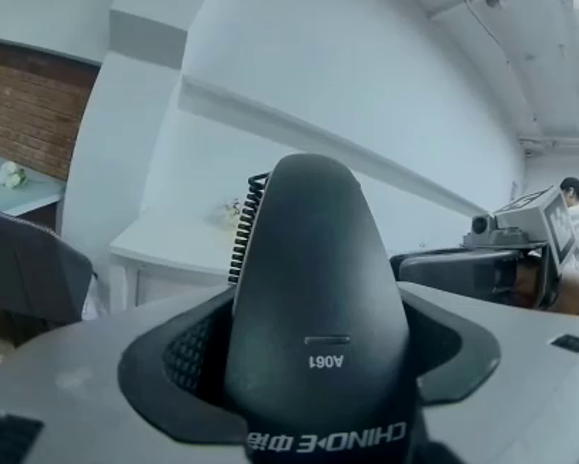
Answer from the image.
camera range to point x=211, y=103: 105.0 centimeters.
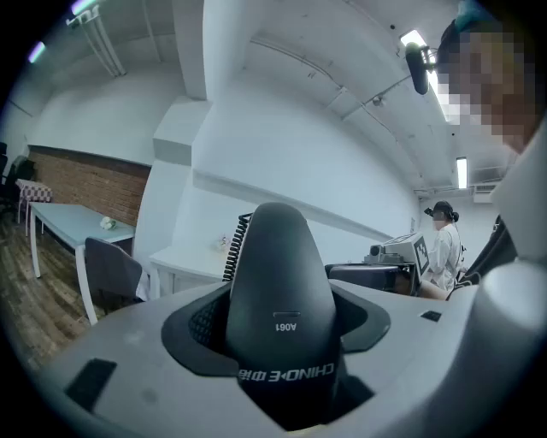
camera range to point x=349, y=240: 189.5 centimeters.
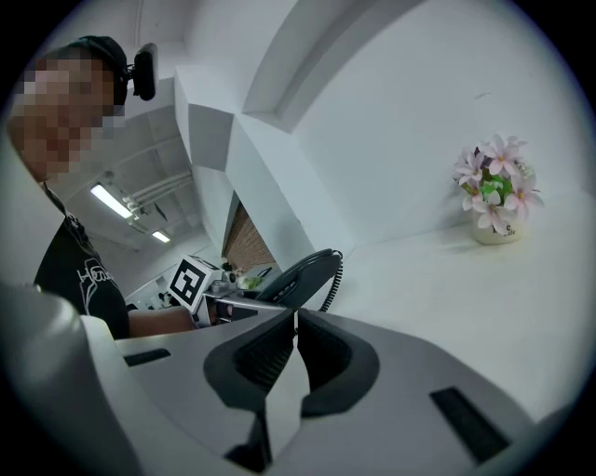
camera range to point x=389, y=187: 36.8 centimeters.
